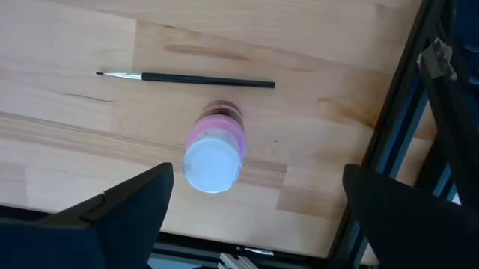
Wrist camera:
If this camera image were flipped horizontally once, which side of the black frame rail @ x=405, y=128 would the upright pink bottle @ x=213, y=152 be on: left or right? Right
Applying a synthetic depth-of-field filter focused right near the lens, which would lose less detail, the upright pink bottle @ x=213, y=152 or the black frame rail @ x=405, y=128? The upright pink bottle
Turn this picture upside down. Is the black frame rail @ x=405, y=128 then on the left or right of the brush @ x=187, y=78? Left
A robot ignoring depth compares the image sizes of the brush @ x=187, y=78 and the upright pink bottle @ x=213, y=152. Would it underestimate or overestimate the true size of the brush @ x=187, y=78 relative to the upright pink bottle @ x=213, y=152? Underestimate
If this photo were flipped upside down, would the upright pink bottle @ x=213, y=152 appear above the brush @ x=187, y=78? Yes
